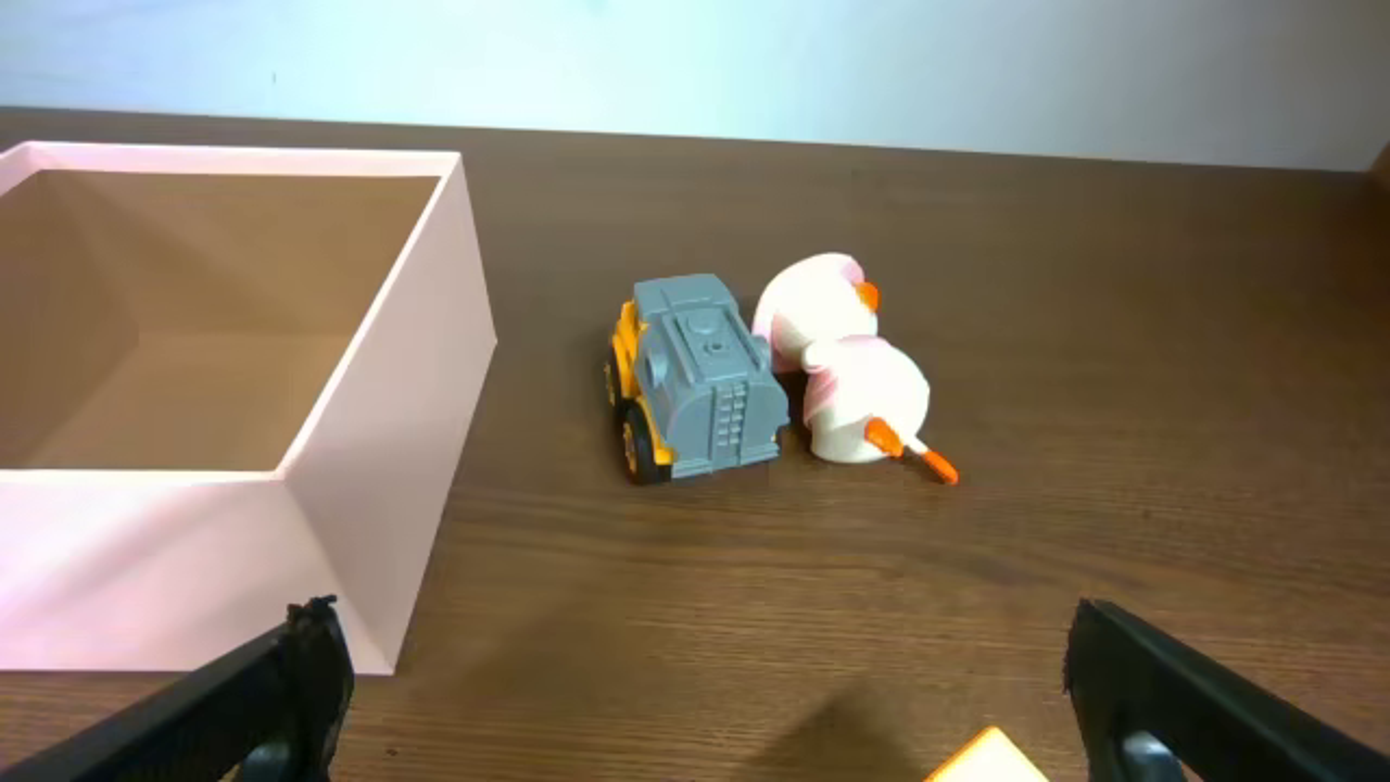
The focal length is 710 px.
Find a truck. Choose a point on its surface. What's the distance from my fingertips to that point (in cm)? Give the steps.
Where the fingertips would meet: pixel (687, 647), depth ≈ 9.5 cm
Truck: pixel (698, 398), depth ≈ 25.5 cm
Ahead = object depth - fingertip depth = 25.5 - 9.5 = 16.0 cm
Right of the fingertips ≈ 0.4 cm
Down from the fingertips ≈ -3.1 cm
Total distance = sqrt(ahead^2 + right^2 + down^2) = sqrt(16.0^2 + 0.4^2 + (-3.1)^2) = 16.3 cm
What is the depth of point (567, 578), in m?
0.269
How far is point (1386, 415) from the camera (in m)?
0.356
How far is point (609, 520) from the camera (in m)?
0.290
